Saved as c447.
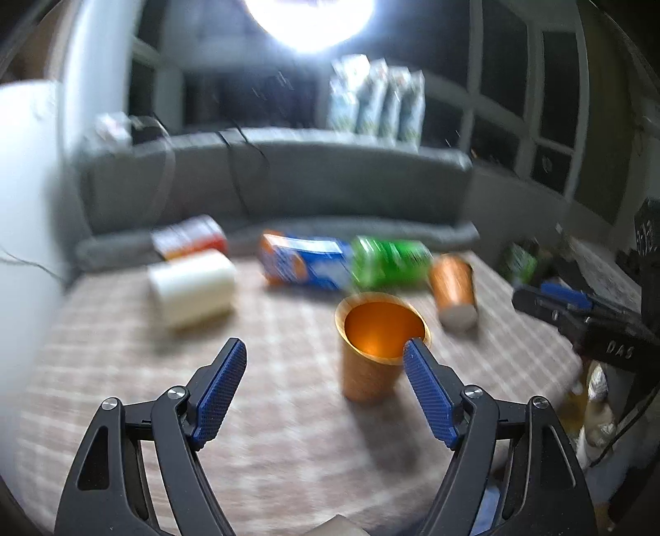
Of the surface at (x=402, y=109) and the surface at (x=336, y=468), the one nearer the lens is the surface at (x=336, y=468).
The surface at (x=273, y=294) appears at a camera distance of 34 cm.
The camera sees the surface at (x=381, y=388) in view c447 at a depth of 19 cm.
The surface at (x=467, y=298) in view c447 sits 28 cm from the camera.
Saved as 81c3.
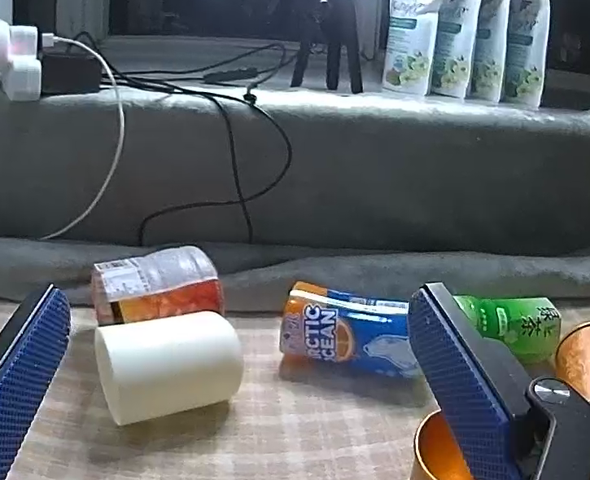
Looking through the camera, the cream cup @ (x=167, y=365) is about 32 cm away.
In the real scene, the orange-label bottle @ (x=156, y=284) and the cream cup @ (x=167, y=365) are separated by 8 cm, point to point.
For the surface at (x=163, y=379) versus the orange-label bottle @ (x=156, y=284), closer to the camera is the surface at (x=163, y=379).
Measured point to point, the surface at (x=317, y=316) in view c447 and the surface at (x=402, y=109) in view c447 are 59 cm apart.
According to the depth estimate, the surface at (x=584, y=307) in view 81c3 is 51 cm from the camera.
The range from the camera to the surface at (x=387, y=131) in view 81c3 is 48 cm.
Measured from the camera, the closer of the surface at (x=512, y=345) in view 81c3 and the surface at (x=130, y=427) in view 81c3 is the surface at (x=130, y=427) in view 81c3.
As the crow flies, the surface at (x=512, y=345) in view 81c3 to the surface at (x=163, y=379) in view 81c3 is 28 cm.
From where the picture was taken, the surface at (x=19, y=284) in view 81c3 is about 43 cm away.
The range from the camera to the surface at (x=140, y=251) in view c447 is 34 cm.
